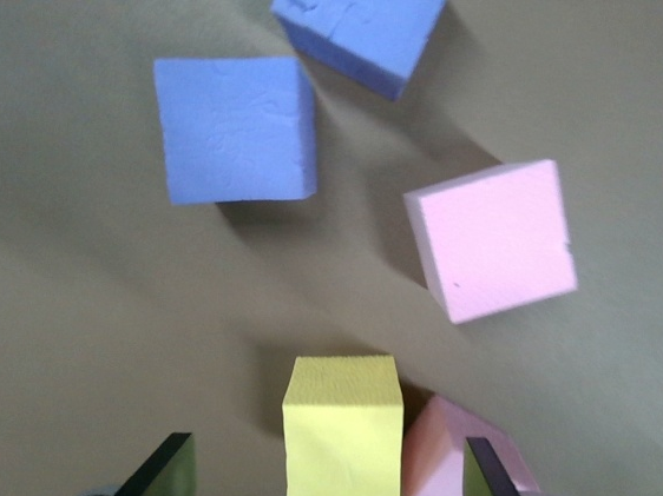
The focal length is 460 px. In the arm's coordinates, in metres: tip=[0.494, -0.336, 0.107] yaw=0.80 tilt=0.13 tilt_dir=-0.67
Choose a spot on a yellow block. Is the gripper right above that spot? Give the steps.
Yellow block: pixel (343, 432)
Going straight down, the gripper lands at: (339, 347)
Gap right in the image ≈ 0.002 m
Gap up in the image ≈ -0.024 m
Image right, in the arm's axes = (cos(yaw), sin(yaw)) = (cos(0.80), sin(0.80)) = (0.697, 0.717)
Image up, in the arm's axes = (-sin(yaw), cos(yaw)) = (-0.717, 0.697)
Move = gap right × image right + gap up × image up = 0.002 × (0.697, 0.717) + (-0.024) × (-0.717, 0.697) = (0.019, -0.015) m
Goal = tip + move = (0.494, -0.336) + (0.019, -0.015) = (0.513, -0.351) m
Distance to move = √(0.019² + (-0.015)²) = 0.024 m
Lined up (within 0.02 m)? 0.024 ≥ 0.02, so no
